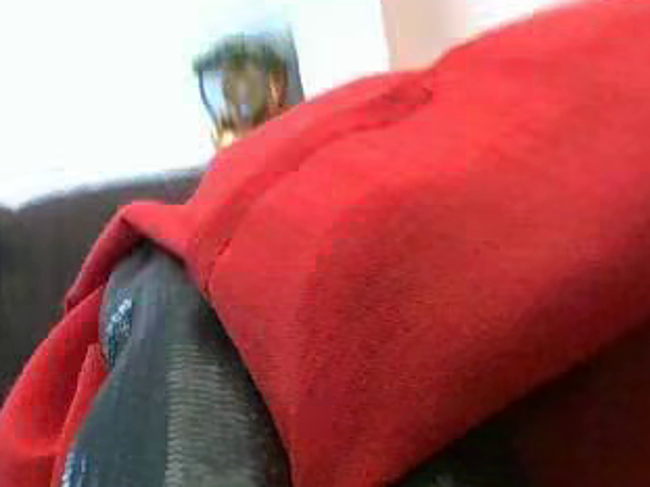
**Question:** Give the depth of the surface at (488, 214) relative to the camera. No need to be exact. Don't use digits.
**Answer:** six centimetres

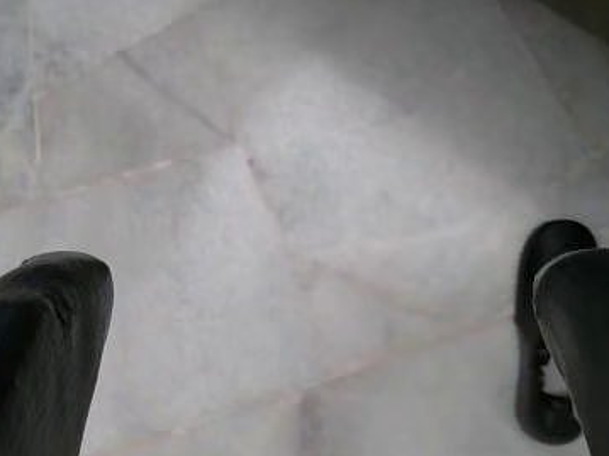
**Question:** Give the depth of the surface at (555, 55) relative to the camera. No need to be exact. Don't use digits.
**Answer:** sixty-one centimetres

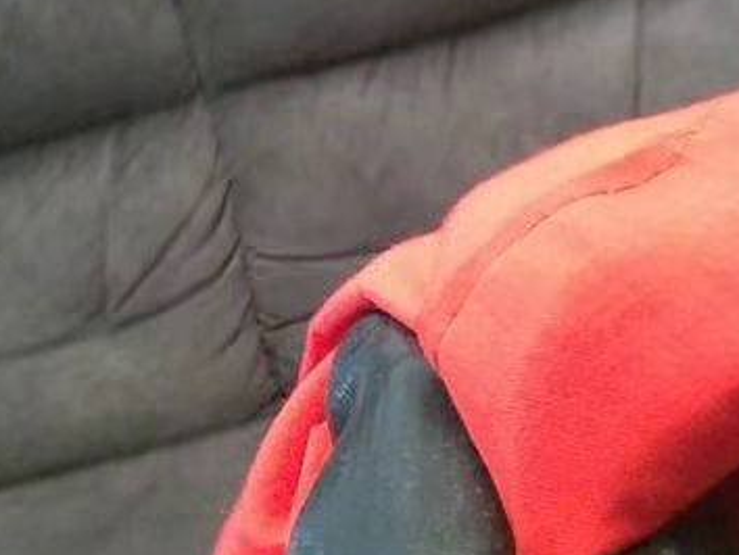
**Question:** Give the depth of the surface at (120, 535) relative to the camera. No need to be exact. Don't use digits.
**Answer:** seventy-one centimetres

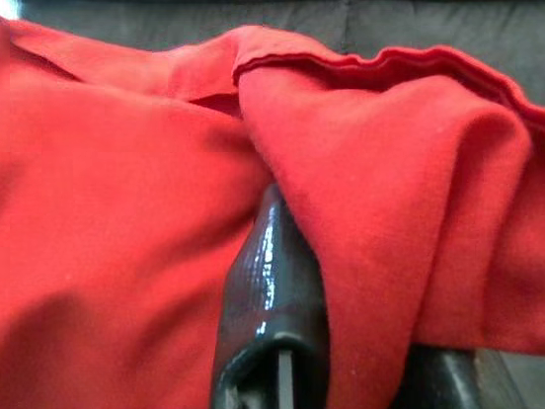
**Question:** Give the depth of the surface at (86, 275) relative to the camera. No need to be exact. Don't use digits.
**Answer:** seven centimetres

